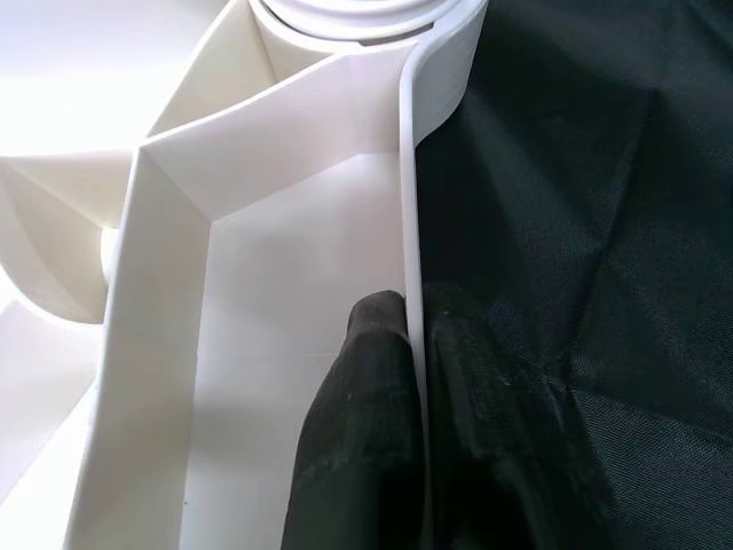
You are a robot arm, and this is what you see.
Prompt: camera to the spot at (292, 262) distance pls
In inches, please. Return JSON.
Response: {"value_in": 6.2}

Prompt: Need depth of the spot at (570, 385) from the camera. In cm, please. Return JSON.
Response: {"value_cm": 12.6}

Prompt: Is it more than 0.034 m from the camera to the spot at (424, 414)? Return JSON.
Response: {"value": true}

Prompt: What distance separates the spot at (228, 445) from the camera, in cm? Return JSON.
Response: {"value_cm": 13.3}

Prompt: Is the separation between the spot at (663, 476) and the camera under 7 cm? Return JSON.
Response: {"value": false}

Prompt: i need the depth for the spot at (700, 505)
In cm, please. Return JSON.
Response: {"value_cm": 11.0}

